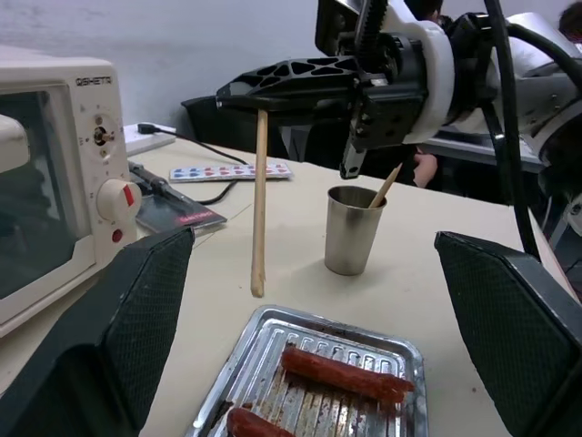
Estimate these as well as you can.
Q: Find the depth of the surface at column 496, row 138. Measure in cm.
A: The surface at column 496, row 138 sits about 18.9 cm away.
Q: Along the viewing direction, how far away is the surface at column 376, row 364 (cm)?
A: 28.5 cm, roughly.
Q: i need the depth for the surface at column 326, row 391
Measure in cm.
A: 25.6 cm from the camera.
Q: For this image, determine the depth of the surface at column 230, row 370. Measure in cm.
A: I'd estimate 26.8 cm.
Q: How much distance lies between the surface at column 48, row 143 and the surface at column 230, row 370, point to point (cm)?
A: approx 22.2 cm
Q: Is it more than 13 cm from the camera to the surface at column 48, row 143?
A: yes
